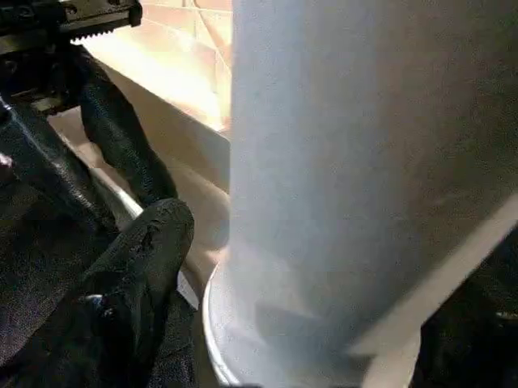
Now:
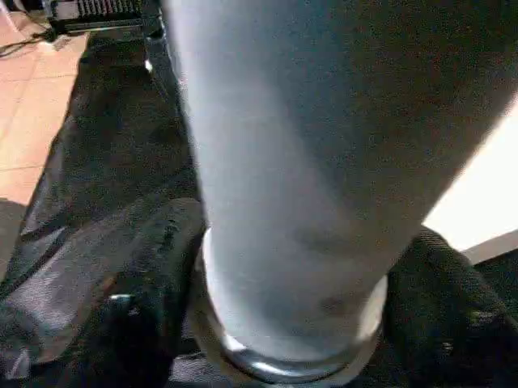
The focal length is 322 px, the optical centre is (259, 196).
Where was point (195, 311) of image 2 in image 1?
on the gripper
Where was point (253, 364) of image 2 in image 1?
out of view
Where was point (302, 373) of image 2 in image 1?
out of view
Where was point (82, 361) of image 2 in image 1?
on the gripper
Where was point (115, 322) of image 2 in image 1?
on the gripper
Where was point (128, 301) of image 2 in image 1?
on the gripper
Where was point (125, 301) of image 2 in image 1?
on the gripper
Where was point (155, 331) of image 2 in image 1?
on the gripper
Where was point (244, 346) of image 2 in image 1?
out of view
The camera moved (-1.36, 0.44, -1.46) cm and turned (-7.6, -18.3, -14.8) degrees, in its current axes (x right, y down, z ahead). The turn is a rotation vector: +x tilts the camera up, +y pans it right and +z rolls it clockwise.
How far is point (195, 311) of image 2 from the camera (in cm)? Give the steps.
Match in image 1: it moves with the camera, so can't triangulate
Depth ≈ 8.6 cm
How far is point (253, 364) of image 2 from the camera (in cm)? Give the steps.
Match in image 1: out of view, so can't triangulate
Depth ≈ 8.2 cm
